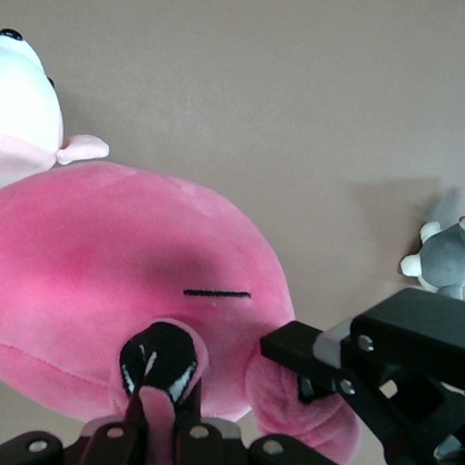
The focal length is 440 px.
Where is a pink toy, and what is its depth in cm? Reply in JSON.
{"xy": [82, 255], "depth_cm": 17.7}
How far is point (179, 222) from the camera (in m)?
0.188
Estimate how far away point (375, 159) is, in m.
0.684
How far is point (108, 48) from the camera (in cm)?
46.3
